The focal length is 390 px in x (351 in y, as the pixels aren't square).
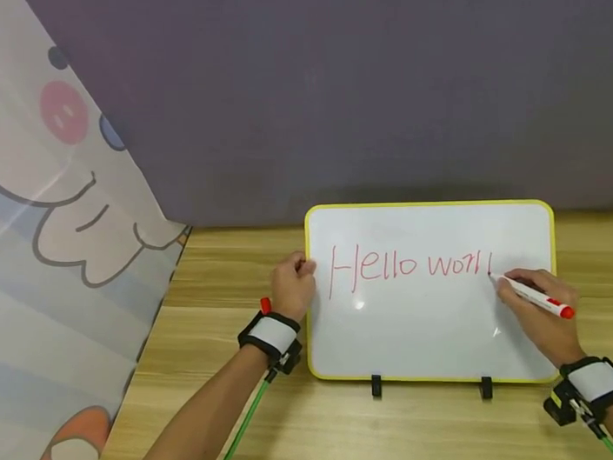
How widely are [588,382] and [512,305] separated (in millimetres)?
111

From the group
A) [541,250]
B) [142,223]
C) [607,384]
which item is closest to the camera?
[607,384]

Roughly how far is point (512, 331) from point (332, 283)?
10.28 inches

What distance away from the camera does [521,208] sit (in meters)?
0.529

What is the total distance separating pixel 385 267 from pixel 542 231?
0.734 feet

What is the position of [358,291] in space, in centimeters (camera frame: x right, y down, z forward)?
(7.6, 9.9, 57.5)

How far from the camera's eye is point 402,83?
0.562 metres

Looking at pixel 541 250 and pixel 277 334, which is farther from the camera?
pixel 541 250

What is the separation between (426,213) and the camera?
0.554 meters

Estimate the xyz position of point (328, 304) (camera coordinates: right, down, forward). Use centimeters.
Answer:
(3.4, 12.0, 58.2)

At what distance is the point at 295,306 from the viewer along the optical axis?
515mm

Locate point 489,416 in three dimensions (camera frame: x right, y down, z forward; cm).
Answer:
(25.3, 28.5, 54.3)

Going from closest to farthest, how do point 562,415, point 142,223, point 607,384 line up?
point 607,384 < point 562,415 < point 142,223

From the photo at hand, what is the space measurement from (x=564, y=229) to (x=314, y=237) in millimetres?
457

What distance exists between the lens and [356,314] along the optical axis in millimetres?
574

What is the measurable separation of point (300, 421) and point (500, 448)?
10.63 inches

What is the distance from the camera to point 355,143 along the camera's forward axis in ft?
2.003

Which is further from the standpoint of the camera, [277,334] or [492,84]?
[492,84]

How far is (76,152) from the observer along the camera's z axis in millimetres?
532

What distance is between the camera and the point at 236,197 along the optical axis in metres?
0.703

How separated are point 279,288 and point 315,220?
0.124 meters

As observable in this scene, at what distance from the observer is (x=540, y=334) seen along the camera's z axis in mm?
450

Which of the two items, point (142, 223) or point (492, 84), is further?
point (142, 223)
